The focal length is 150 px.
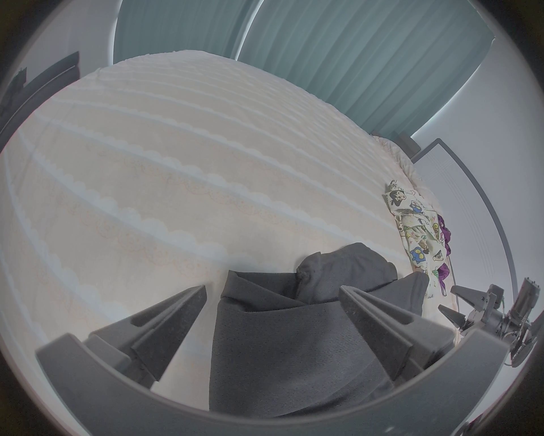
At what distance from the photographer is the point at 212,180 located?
0.511ft

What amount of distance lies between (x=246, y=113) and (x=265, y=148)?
11.8 centimetres

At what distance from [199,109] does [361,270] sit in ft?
1.171

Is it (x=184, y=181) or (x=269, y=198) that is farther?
(x=269, y=198)

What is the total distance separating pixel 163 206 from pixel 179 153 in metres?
0.078

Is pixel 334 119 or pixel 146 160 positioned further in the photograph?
pixel 334 119

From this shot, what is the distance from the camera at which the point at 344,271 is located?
0.487ft

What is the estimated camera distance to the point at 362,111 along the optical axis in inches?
41.01

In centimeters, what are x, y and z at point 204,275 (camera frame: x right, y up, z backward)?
(-5.4, -4.7, -10.9)

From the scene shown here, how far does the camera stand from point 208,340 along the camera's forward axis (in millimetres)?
86

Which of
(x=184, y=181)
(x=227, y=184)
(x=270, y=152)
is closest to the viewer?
(x=184, y=181)

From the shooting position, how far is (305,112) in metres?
0.436

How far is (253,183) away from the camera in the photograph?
0.178 m

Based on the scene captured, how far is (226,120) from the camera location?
8.86 inches

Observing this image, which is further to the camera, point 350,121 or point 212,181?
point 350,121

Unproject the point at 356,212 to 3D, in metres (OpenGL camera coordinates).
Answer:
(0.158, 0.011, -0.250)

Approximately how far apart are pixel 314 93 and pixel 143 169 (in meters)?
1.436

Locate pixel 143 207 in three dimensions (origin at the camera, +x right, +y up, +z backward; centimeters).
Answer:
(-11.9, 1.0, -11.1)

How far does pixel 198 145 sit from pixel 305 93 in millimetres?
866

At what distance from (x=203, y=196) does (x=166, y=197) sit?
0.125 feet

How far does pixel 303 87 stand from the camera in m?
0.969

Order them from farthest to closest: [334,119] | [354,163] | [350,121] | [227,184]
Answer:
[350,121]
[334,119]
[354,163]
[227,184]

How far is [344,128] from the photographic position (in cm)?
57.1
